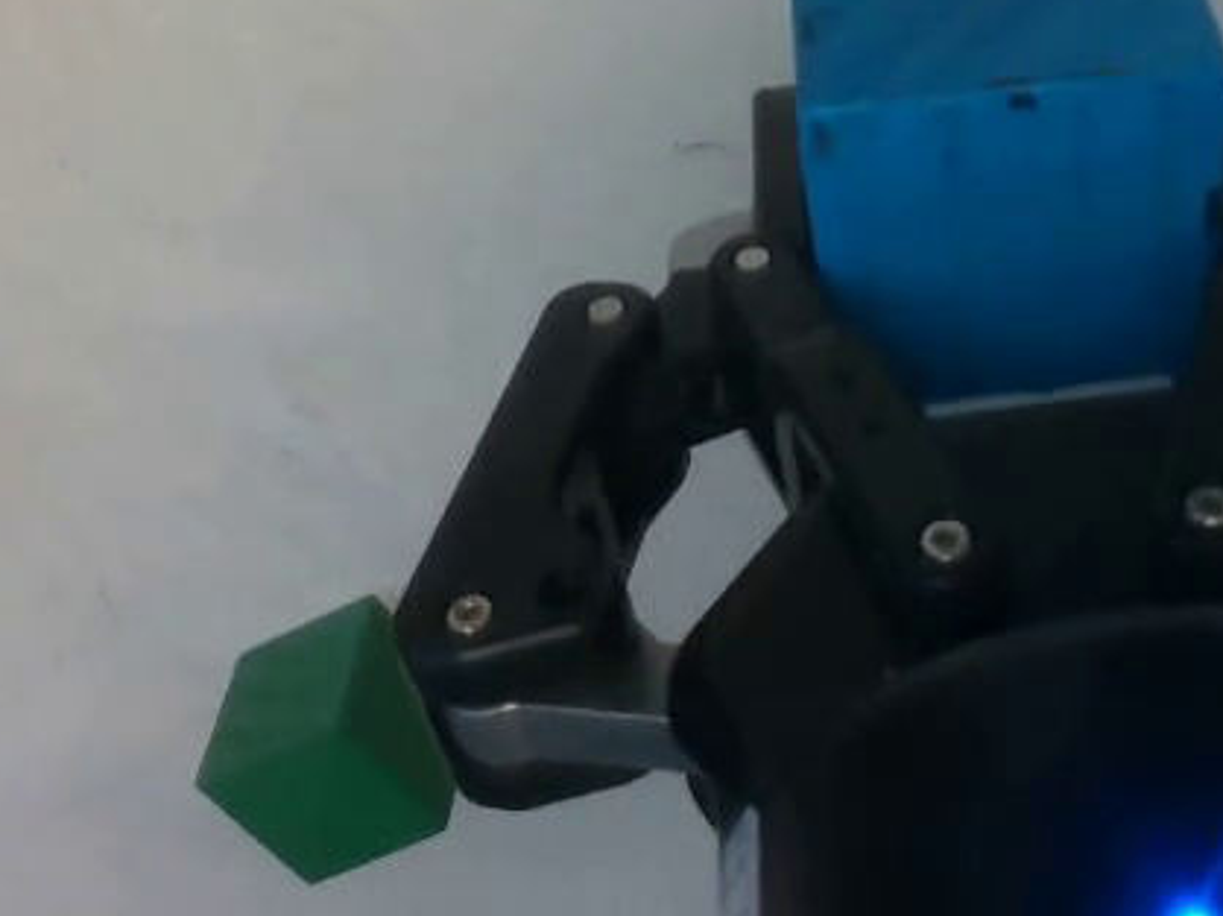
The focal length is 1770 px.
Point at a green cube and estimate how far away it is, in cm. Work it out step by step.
Location: (326, 765)
Edge pixels: (270, 642), (358, 865)
Span in pixels = √((358 - 270)² + (865 - 642)²) = 240 px
True span ≈ 6.8 cm
Depth = focal length × true span / span in pixels = 1770 × 6.8 / 240 = 50.1 cm
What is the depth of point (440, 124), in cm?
41.7
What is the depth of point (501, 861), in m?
0.576
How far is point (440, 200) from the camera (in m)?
0.429
